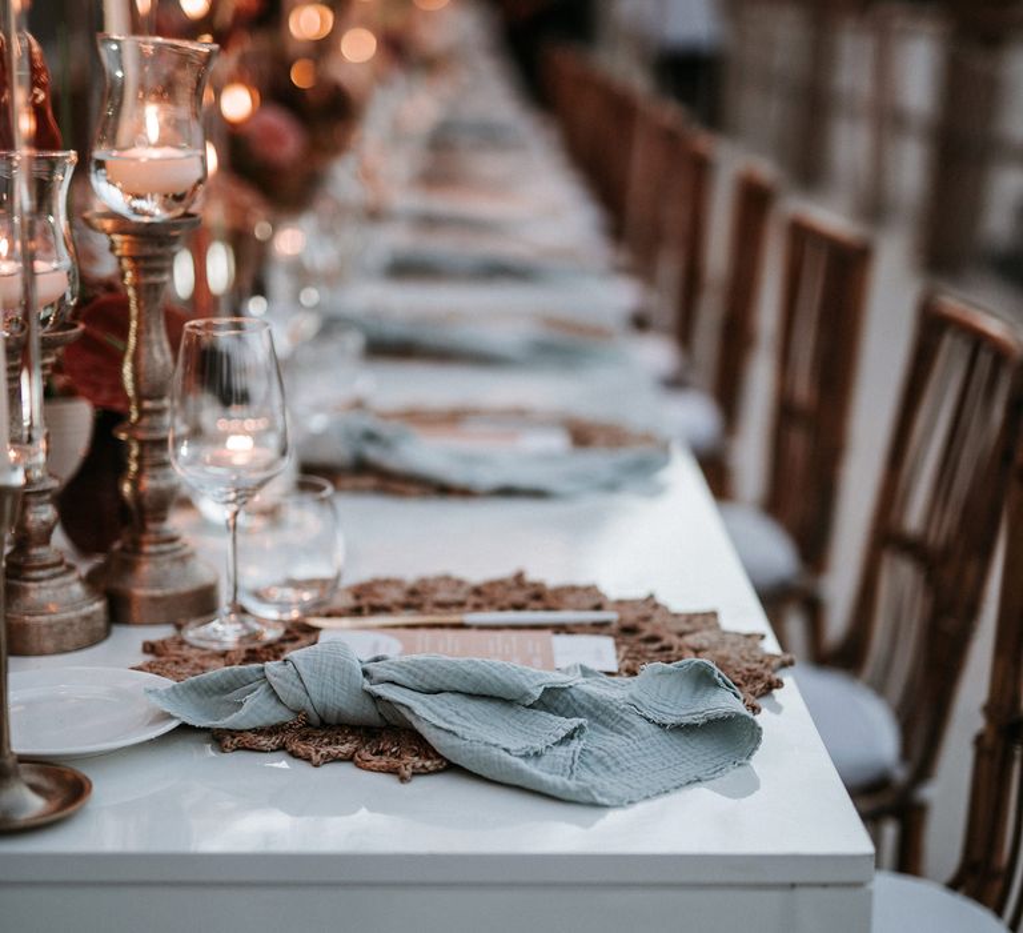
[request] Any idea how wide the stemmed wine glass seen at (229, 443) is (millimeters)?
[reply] 74mm.
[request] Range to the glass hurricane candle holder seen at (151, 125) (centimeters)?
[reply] 148.4cm.
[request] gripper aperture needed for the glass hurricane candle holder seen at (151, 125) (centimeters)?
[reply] 6.5cm.
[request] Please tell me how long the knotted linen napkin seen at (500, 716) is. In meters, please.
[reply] 0.352m.
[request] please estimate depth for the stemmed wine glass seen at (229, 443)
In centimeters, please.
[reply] 151.4cm.
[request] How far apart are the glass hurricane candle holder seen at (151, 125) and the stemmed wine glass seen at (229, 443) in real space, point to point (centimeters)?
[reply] 21.0cm.
